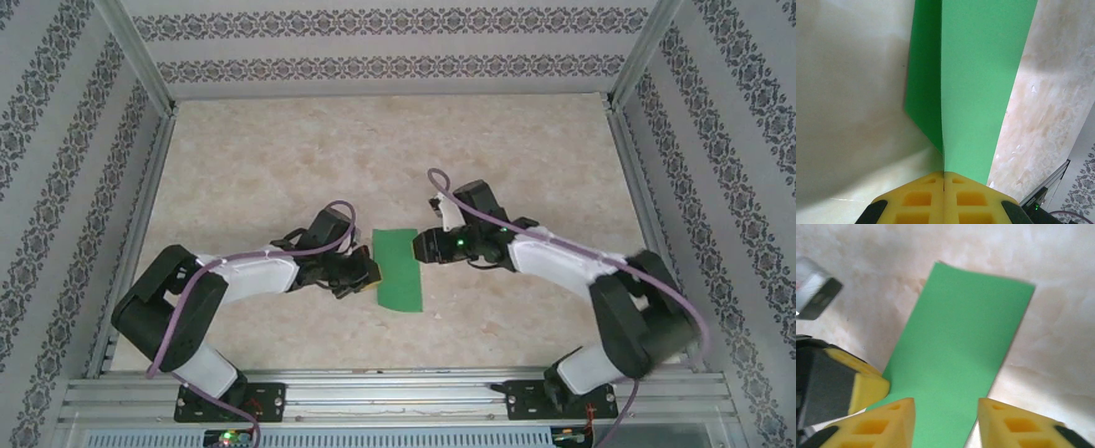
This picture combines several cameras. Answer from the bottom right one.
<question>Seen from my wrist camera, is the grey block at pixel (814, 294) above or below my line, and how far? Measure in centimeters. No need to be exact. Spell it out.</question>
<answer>four centimetres up</answer>
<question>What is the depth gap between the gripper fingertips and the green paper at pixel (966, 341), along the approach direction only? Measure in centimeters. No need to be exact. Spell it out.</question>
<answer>eight centimetres</answer>
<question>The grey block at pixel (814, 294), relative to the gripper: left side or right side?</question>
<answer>left</answer>
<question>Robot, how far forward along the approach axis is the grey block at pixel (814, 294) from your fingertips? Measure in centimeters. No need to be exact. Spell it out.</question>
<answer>seven centimetres</answer>
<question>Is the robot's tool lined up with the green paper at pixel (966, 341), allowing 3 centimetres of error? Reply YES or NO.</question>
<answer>YES</answer>
